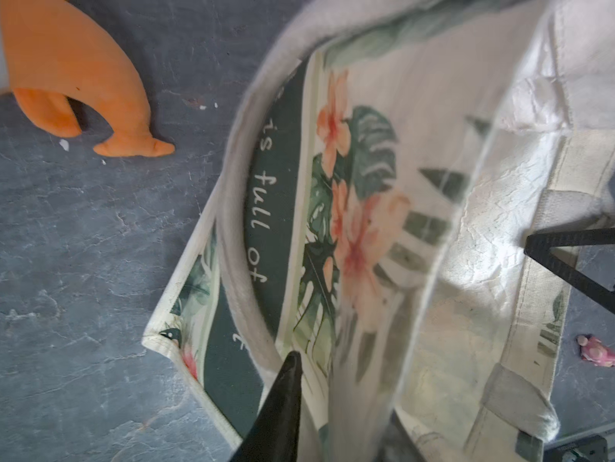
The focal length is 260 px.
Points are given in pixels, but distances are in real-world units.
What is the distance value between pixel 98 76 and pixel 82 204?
0.112 metres

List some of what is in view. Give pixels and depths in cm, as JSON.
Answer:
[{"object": "orange plush toy", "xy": [78, 80], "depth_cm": 22.7}]

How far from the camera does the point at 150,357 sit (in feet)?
0.905

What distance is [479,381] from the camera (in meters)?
0.194

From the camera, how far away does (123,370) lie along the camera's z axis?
0.886 ft

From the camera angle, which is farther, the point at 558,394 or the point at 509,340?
the point at 558,394

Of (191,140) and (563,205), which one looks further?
(191,140)

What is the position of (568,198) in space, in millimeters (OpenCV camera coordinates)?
(187, -22, 169)

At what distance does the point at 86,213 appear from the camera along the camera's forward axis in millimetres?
266

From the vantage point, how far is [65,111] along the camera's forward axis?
246mm

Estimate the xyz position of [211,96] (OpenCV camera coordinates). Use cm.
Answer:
(-10.6, -14.2, 29.3)

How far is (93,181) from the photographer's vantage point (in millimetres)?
267

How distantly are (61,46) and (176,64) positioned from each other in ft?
0.312

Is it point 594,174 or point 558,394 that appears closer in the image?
point 594,174

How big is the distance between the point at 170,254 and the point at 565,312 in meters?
0.357

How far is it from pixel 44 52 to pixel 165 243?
0.167 m

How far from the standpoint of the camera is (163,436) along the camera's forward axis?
276 millimetres

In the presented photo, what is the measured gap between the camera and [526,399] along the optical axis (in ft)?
0.593
